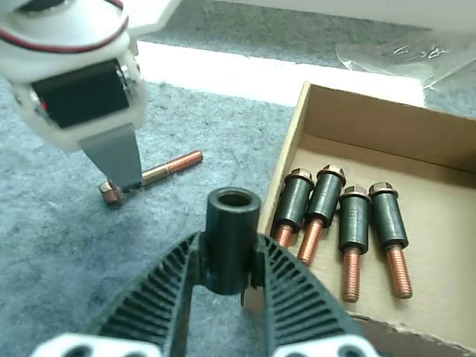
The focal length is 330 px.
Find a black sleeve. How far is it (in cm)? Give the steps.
Location: (233, 216)
Opposite edges: (224, 295), (235, 187)
Apparent span = √((235 - 224)² + (295 - 187)²) = 109 px
Physical span ≈ 4.0 cm
Distance from the camera = focal length · physical span / apparent span = 330 · 4.0 / 109 = 12.1 cm
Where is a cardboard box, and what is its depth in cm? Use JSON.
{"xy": [372, 118], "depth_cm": 24.9}
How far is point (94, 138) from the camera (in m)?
0.156
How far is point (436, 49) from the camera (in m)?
0.345
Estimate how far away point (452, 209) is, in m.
0.240
